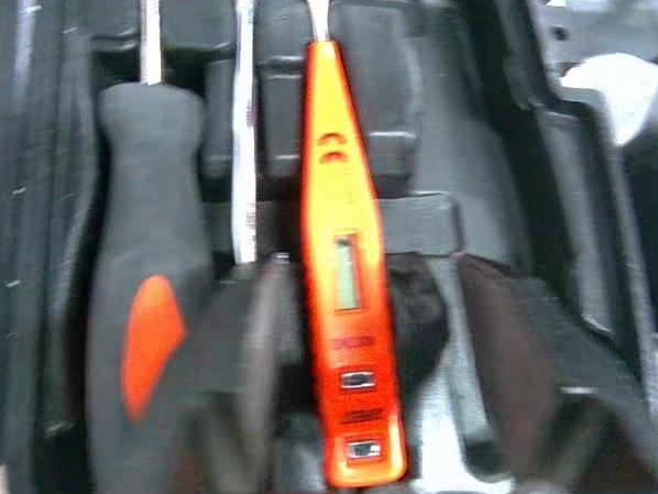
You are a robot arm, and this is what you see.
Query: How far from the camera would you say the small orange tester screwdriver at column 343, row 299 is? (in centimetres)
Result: 9.4 centimetres
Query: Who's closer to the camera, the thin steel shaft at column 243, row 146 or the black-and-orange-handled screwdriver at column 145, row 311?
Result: the black-and-orange-handled screwdriver
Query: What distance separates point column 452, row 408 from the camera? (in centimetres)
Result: 9.6 centimetres
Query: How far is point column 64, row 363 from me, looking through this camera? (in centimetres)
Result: 7.8 centimetres
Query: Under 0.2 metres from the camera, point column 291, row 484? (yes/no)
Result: yes
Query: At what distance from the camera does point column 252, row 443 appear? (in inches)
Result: 2.9 inches
